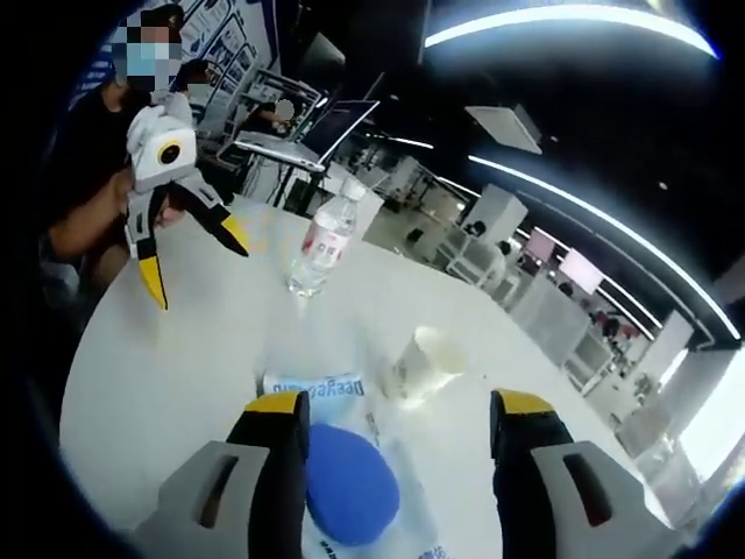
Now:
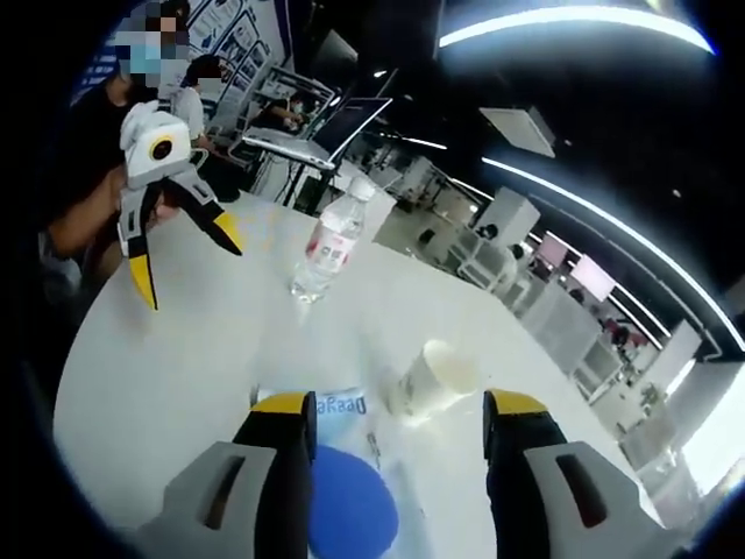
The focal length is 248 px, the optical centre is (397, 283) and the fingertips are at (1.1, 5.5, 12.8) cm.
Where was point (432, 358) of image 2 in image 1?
[423, 342]
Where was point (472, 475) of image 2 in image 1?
[467, 454]
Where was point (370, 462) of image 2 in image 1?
[370, 440]
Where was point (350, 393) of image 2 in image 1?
[349, 376]
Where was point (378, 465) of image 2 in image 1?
[377, 442]
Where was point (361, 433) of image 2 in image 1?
[360, 414]
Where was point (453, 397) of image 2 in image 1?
[444, 377]
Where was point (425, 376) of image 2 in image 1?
[417, 359]
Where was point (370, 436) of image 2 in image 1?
[369, 416]
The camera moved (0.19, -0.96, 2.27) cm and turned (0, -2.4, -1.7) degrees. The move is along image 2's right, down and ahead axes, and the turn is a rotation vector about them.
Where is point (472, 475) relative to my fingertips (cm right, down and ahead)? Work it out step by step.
Match in image 1: (467, 454)
Lens distortion: too large to triangulate
Depth: about 21.4 cm
Right of the camera: about 8.7 cm
Down from the camera: about 22.4 cm
From the fingertips = (right, down, depth) - fingertips = (8.7, 22.4, 21.4) - (1.1, 5.5, 12.8) = (7.6, 16.9, 8.6) cm
Between the fingers? no
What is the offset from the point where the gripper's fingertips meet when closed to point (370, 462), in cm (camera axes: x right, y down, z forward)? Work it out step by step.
Match in image 1: (370, 440)
Lens distortion: too large to triangulate
Depth: about 16.3 cm
Right of the camera: about -2.2 cm
Down from the camera: about 14.7 cm
From the fingertips = (right, down, depth) - fingertips = (-2.2, 14.7, 16.3) - (1.1, 5.5, 12.8) = (-3.3, 9.2, 3.5) cm
Between the fingers? no
